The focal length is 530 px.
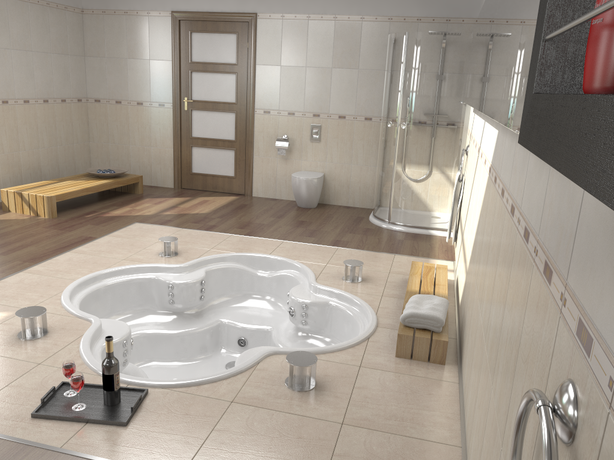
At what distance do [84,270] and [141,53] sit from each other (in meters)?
3.66

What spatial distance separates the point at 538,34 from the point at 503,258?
1.15m

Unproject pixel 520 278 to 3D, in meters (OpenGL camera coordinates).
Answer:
(0.55, -0.13, -1.38)

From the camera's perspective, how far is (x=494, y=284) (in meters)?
1.86

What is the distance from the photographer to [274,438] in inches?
84.3

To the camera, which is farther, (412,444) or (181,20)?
(181,20)

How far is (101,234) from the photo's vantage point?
4.72 m

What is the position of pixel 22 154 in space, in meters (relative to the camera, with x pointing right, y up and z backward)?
(-3.15, 0.83, -5.90)

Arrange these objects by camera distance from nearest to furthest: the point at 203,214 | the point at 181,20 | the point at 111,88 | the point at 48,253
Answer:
the point at 48,253
the point at 203,214
the point at 181,20
the point at 111,88

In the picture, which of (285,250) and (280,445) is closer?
(280,445)

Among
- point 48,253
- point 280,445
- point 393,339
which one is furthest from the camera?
point 48,253

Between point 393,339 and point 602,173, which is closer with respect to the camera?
point 602,173

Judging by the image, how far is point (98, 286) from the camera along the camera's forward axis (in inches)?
146

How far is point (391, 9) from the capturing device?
5701mm

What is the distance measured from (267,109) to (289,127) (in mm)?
341

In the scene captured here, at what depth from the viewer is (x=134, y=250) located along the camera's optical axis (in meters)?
4.35

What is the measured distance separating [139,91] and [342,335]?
14.9 ft

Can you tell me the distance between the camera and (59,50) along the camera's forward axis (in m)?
6.27

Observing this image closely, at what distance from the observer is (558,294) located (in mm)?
978

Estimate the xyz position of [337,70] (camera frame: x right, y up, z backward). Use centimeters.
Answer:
(35, 180, -600)

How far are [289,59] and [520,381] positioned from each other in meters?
5.43

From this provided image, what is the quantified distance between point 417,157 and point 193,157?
2.95m

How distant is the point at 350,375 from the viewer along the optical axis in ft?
8.65
